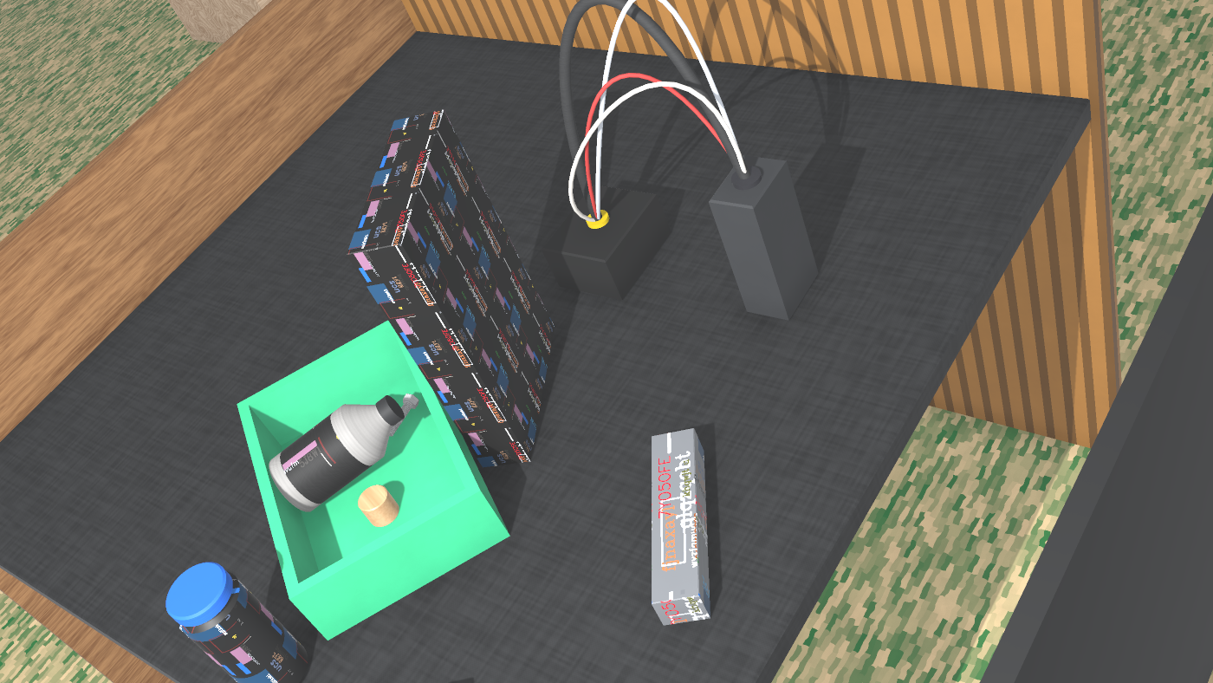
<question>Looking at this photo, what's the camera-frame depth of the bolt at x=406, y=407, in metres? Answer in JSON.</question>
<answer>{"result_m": 1.35}</answer>
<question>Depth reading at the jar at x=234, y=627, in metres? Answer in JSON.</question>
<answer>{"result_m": 1.07}</answer>
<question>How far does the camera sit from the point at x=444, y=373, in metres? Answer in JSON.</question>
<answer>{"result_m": 1.16}</answer>
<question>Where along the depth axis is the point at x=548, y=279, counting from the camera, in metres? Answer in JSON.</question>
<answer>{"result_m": 1.44}</answer>
